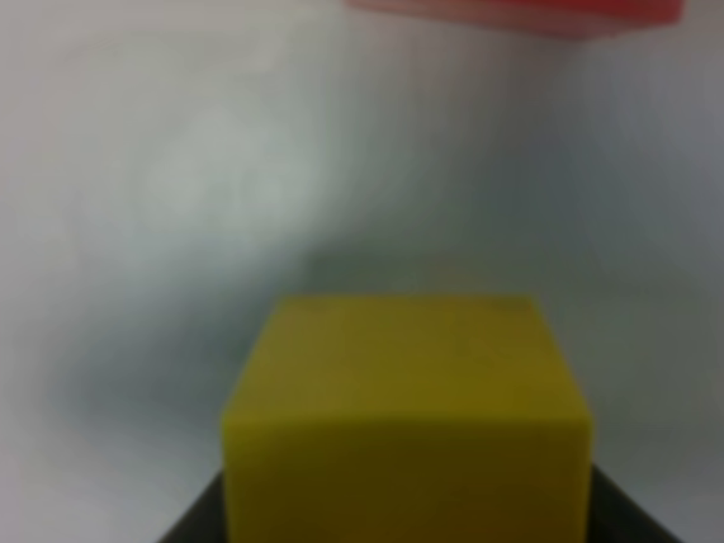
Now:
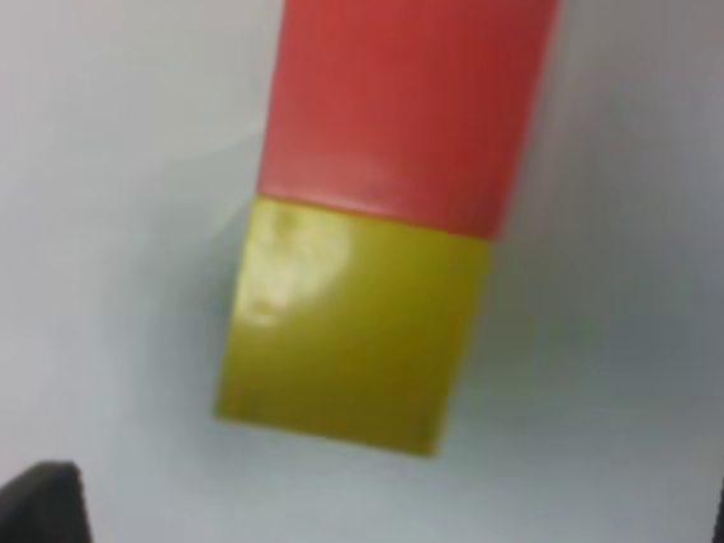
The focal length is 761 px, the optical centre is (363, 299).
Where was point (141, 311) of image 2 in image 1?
[184, 166]
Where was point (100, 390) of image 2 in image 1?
[137, 268]
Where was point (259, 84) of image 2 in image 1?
out of view
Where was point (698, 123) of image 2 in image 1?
out of view
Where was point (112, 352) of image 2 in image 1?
[149, 219]
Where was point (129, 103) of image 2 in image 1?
out of view
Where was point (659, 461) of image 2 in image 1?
out of view
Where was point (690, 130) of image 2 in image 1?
out of view
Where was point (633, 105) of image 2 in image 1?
out of view
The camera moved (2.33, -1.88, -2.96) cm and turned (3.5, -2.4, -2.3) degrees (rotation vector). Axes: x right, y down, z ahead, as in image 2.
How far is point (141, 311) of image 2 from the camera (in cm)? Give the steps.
Match in image 1: (184, 166)
Lens distortion: small
With the camera's turn undone = (184, 166) rotated by (-3.5, 2.4, 2.3) degrees = (223, 208)
Disparity in y = 208 - 311 = -103 px
Pixels from centre = 208 - 299 = -91 px
Depth = (focal length × move down - pixels from centre × move ahead) / disparity = (761 × (-1.88) - (-91) × (-2.96)) / (-103) = (-1430.68 - 269.36) / (-103) = -1700.04 / (-103) = 16.5 cm
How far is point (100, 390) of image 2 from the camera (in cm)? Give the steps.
Match in image 1: (137, 268)
Lens distortion: small
With the camera's turn undone = (137, 268) rotated by (-3.5, 2.4, 2.3) degrees = (172, 306)
Disparity in y = 306 - 390 = -84 px
Pixels from centre = 306 - 299 = 7 px
Depth = (focal length × move down - pixels from centre × move ahead) / disparity = (761 × (-1.88) - 7 × (-2.96)) / (-84) = (-1430.68 - (-20.72)) / (-84) = -1409.96 / (-84) = 16.8 cm
